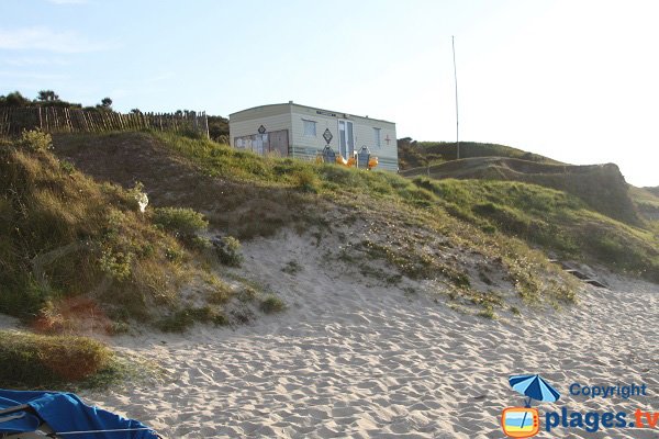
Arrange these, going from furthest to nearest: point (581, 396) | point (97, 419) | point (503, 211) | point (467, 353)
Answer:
1. point (503, 211)
2. point (467, 353)
3. point (581, 396)
4. point (97, 419)

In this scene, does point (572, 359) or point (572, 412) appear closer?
point (572, 412)

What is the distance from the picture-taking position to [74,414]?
13.9ft

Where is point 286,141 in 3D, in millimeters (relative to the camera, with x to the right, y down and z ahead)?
(-1584, -2867, 22656)

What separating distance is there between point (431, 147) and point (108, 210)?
151 ft

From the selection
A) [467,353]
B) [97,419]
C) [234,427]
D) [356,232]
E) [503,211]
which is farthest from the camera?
[503,211]

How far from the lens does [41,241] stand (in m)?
8.46

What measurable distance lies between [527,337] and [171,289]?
5.27m

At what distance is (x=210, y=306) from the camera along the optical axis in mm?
8516

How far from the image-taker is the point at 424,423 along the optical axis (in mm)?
5500

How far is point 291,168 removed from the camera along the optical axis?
1641 centimetres

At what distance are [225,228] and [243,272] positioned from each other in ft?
5.36

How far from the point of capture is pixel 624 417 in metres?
6.00

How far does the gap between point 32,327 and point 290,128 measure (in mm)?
16334

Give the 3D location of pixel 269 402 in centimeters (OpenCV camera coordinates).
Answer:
(-57, 173, 586)

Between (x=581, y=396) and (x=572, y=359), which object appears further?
(x=572, y=359)

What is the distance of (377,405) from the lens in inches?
232

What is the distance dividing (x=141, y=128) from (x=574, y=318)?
11.6 metres

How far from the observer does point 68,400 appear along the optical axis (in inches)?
169

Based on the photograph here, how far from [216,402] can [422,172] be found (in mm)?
27484

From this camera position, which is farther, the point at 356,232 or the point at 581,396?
the point at 356,232

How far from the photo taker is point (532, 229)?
60.4 feet

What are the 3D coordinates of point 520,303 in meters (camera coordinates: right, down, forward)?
(3.49, 1.54, 11.35)
